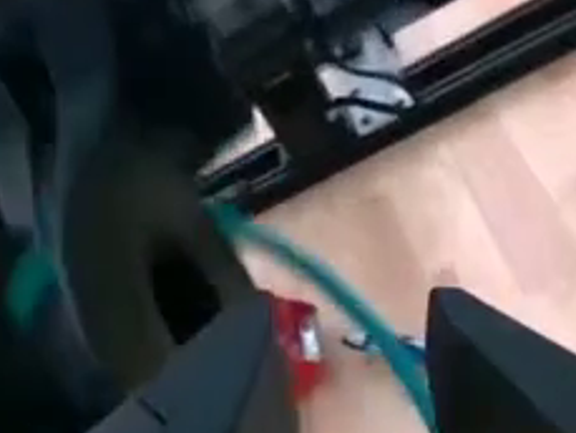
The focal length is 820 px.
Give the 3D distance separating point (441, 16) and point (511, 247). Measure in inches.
Roughly 13.5 in
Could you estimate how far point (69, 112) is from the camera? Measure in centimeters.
Roughly 19.3 cm
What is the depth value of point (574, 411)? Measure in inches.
Roughly 2.9 in
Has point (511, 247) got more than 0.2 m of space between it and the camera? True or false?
True
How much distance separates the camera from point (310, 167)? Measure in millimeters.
Roughly 664 mm
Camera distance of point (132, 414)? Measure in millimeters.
Roughly 70 mm
